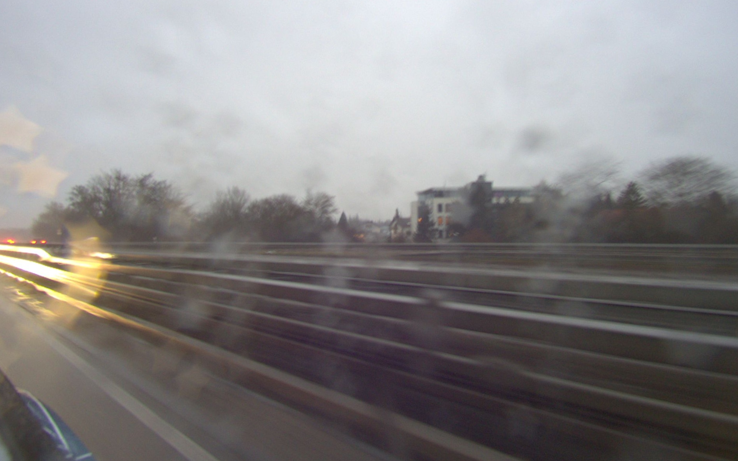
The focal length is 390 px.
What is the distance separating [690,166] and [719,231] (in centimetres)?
1125

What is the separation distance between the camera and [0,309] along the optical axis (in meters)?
8.04

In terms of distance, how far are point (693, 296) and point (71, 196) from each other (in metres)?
88.4

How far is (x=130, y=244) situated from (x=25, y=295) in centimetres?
5099

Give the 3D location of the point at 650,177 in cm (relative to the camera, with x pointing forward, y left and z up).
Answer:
(3633, -2583, 472)

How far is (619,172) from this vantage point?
33.7 meters

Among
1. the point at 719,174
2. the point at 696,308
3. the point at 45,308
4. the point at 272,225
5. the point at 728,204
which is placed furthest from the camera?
the point at 272,225

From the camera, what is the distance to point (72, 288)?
9.91 metres

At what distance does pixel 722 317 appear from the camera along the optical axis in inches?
116

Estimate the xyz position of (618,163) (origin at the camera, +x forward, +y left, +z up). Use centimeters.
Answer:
(3357, -2117, 554)

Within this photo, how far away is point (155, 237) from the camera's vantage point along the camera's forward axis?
5038 cm

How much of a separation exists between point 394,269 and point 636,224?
31.2m

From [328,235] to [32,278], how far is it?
146 ft

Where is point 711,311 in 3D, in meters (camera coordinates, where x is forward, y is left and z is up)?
(2.95, -2.54, -0.58)

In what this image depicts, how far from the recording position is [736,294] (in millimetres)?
2657

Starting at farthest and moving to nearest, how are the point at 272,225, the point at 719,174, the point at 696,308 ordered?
the point at 272,225 → the point at 719,174 → the point at 696,308

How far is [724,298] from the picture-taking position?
2.71 metres

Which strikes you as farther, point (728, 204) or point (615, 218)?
point (615, 218)

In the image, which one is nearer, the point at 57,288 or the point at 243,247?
the point at 57,288

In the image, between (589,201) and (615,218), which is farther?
(589,201)

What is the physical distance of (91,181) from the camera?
197ft

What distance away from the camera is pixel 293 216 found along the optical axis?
63.6m

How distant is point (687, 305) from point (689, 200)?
39.4 m
